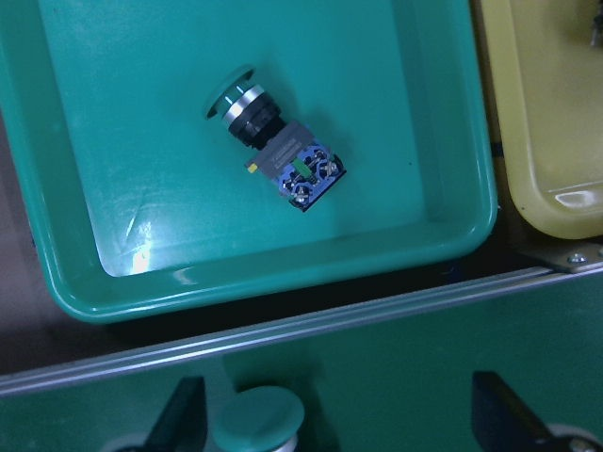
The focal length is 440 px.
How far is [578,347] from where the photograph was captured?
0.647 ft

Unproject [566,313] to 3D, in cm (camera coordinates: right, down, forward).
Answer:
(11.8, 3.9, 19.6)

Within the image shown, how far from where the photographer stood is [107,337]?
0.889ft

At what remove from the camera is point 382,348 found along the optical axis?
0.20 m

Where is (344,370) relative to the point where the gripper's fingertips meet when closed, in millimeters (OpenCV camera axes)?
(7, 8, 39)

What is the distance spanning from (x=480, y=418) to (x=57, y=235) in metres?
0.23

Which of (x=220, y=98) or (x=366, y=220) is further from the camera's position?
(x=366, y=220)

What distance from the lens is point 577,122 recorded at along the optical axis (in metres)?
0.25

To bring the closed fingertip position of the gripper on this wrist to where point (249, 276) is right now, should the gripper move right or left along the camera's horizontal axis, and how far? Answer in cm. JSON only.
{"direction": "left", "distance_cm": 4.2}

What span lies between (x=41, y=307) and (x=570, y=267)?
11.52 inches

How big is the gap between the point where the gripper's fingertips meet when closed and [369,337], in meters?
0.04

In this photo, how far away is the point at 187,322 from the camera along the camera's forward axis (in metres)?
0.27

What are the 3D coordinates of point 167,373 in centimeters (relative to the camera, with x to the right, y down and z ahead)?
(-6.3, 6.8, 20.2)

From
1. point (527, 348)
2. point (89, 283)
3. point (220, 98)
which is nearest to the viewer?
point (527, 348)

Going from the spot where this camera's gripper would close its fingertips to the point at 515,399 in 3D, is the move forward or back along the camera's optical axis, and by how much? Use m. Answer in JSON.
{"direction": "back", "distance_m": 0.037}

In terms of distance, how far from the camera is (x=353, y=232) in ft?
0.86

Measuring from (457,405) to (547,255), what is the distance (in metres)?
0.09

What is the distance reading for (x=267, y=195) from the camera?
0.26 m

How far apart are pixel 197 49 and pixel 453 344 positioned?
0.680 ft

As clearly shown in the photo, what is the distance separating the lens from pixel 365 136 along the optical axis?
10.01 inches

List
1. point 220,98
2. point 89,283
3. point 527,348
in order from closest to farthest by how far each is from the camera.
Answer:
point 527,348 → point 220,98 → point 89,283

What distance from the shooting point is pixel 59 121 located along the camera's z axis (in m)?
0.25

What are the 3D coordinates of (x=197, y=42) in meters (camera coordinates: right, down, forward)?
(-0.060, -0.104, 0.249)

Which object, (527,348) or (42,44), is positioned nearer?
(527,348)

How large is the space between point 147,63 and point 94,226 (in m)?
0.10

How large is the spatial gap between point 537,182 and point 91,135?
250 millimetres
